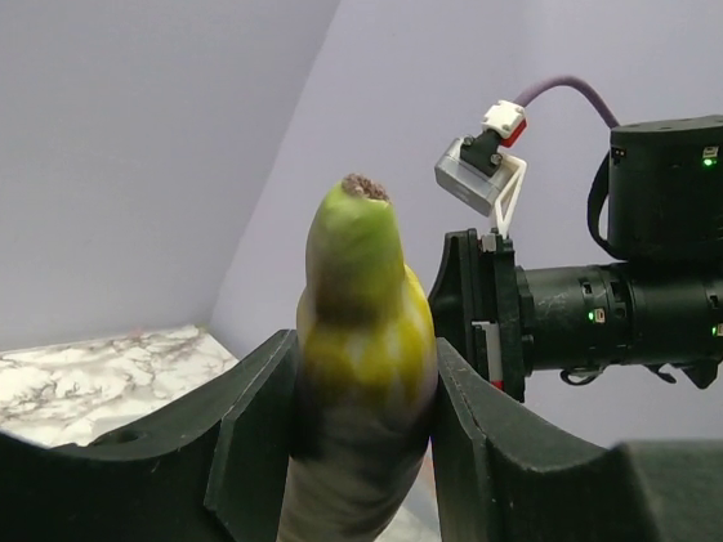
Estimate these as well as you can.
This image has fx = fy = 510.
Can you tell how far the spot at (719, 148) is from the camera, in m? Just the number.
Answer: 0.216
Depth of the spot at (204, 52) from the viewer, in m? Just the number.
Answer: 0.708
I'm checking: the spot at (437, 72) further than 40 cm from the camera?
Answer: Yes.
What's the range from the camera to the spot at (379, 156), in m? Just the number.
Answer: 0.825
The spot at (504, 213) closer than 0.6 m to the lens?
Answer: Yes.
